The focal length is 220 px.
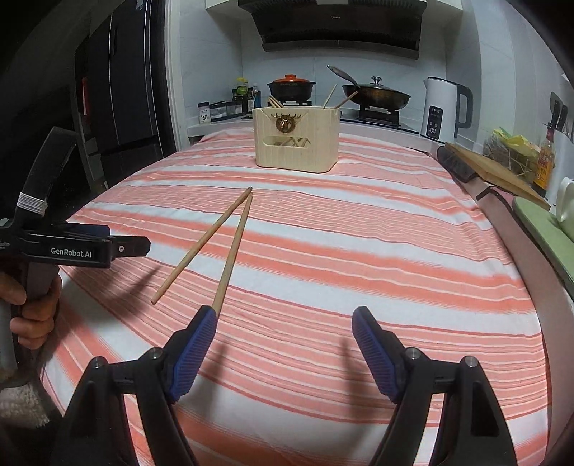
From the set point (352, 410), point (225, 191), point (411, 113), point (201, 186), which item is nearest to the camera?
point (352, 410)

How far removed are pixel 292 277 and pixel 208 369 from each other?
10.4 cm

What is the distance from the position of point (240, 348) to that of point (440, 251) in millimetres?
232

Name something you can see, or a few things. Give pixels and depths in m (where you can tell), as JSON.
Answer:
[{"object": "wooden cutting board", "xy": [494, 172]}, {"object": "white kettle", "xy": [444, 109], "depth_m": 0.476}, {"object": "pan", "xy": [374, 95], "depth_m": 0.687}, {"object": "chopsticks", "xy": [233, 251], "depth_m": 0.218}, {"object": "dark fridge", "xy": [118, 90]}, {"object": "red-lidded pot", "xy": [290, 88], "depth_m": 0.833}]

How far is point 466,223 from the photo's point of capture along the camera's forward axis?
24.4cm

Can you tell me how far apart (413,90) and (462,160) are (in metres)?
0.92

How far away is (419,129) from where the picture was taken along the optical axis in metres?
0.85

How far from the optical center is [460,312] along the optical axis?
0.14 m

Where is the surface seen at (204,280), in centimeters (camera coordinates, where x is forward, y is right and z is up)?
(19.1, -7.2, -3.0)

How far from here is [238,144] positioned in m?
0.63

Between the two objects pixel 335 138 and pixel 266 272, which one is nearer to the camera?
pixel 266 272

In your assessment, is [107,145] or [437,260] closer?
[437,260]

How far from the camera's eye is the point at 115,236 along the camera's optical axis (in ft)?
0.47

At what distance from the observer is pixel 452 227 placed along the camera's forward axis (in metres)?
0.24

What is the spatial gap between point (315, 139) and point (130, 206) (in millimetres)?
368

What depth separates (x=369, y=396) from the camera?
10.6cm

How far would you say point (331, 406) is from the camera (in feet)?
0.34

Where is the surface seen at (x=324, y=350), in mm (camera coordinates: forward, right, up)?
(137, 28, -70)
